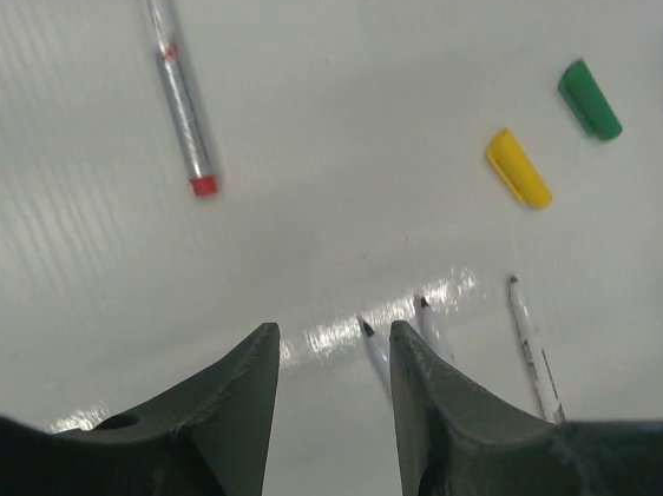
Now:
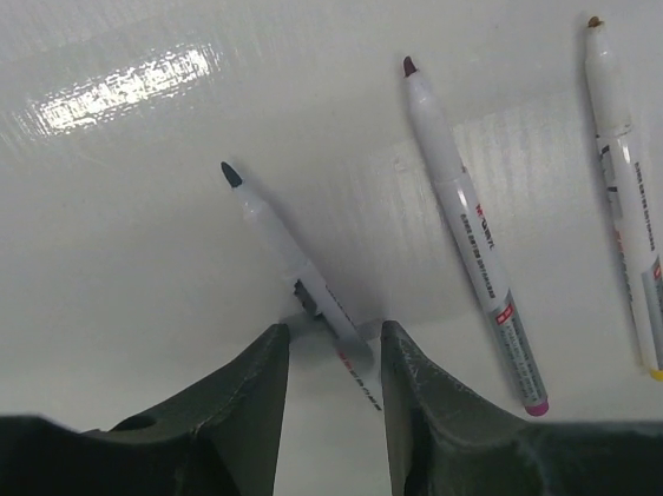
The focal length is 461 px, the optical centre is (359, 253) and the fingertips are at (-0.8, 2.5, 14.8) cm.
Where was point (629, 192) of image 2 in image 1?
[540, 365]
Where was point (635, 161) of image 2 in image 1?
[541, 349]
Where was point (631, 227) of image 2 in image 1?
[544, 385]
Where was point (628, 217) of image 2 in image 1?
[541, 379]
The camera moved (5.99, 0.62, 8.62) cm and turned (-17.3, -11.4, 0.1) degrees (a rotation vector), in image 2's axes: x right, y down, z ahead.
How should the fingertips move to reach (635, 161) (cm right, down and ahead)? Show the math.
Same point in image 1: (541, 349)
Lens distortion: small
Corrected for the turn = (541, 349) rotated by (17.3, 11.4, -0.1) degrees = (654, 210)
Shift in y = 210 - 161 = 49 px
Pixels from centre = 210 - 253 = -43 px
Depth = (focal length * move down - pixels from centre * move ahead) / shift = (461 * 0.62 - (-43) * 8.62) / 49 = (285.82 - (-370.66)) / 49 = 656.48 / 49 = 13.4 cm
Right of the camera = (x - centre x) * depth / focal length = (635 - 359) * 13.4 / 461 = 8.0 cm
Down from the camera = (y - centre y) * depth / focal length = (161 - 253) * 13.4 / 461 = -2.7 cm
Offset = (right, down, depth) - fingertips = (8.0, -2.7, 13.4) - (-0.8, 2.5, 14.8) = (8.8, -5.2, -1.4) cm
Between the fingers? no
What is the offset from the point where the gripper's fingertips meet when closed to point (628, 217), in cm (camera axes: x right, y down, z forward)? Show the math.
Same point in image 1: (541, 379)
Lens distortion: small, but the shift is too small to rely on once the turn is undone
Depth ≈ 13.7 cm
Right of the camera = (x - centre x) * depth / focal length = (628 - 359) * 13.7 / 461 = 8.0 cm
Down from the camera = (y - centre y) * depth / focal length = (217 - 253) * 13.7 / 461 = -1.1 cm
Offset = (right, down, depth) - fingertips = (8.0, -1.1, 13.7) - (-0.8, 2.5, 14.8) = (8.8, -3.6, -1.1) cm
Between the fingers? no
